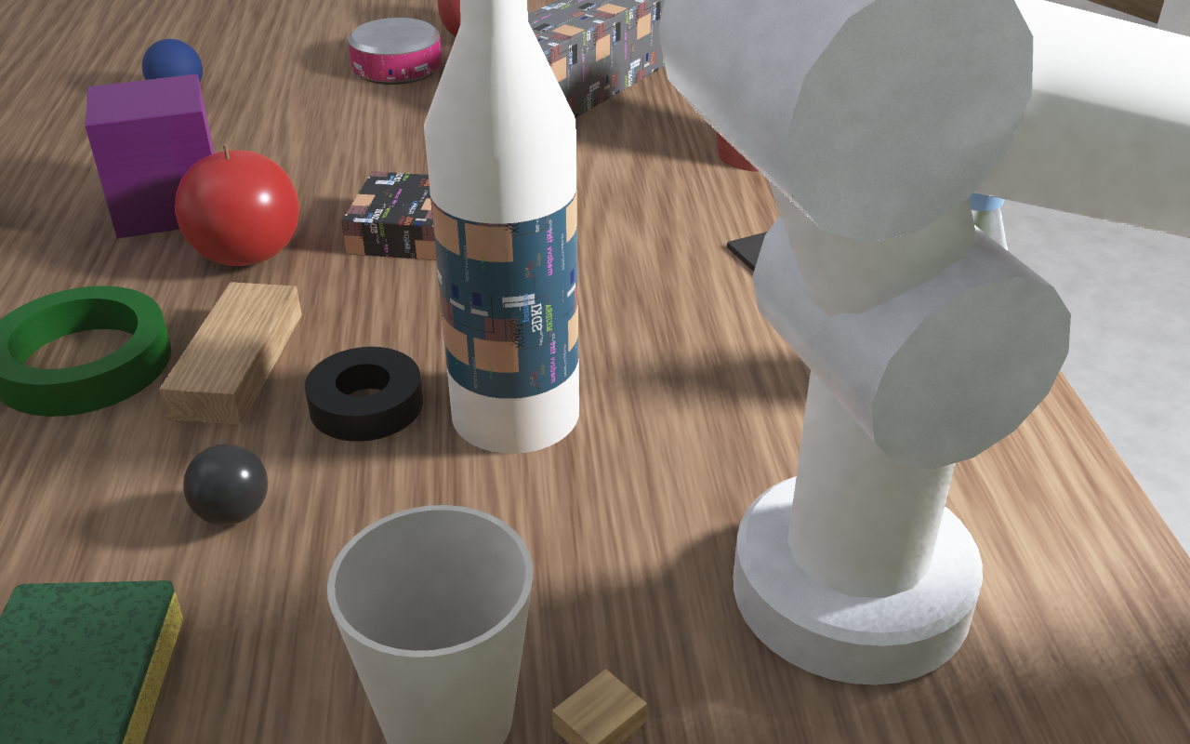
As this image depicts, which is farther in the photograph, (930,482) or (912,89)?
(930,482)

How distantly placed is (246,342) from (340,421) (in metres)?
0.093

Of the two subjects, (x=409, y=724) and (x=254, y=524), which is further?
(x=254, y=524)

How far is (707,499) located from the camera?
63.9cm

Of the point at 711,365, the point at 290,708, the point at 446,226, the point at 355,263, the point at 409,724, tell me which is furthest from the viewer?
the point at 355,263

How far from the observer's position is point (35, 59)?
1134 mm

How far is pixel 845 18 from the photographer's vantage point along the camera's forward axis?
0.336 meters

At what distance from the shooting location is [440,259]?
0.617m

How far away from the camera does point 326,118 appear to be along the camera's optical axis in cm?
102.8

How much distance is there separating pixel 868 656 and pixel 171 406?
41.9cm

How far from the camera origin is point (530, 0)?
126.4 cm

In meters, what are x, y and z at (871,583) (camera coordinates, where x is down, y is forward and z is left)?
(0.096, 0.531, -0.125)

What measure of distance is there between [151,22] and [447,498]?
80.9cm

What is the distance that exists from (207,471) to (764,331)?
360 millimetres

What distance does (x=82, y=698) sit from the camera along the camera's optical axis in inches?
19.77

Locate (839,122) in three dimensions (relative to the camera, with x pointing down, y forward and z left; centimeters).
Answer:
(-7.5, 35.5, -7.4)

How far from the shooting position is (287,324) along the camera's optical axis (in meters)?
0.757
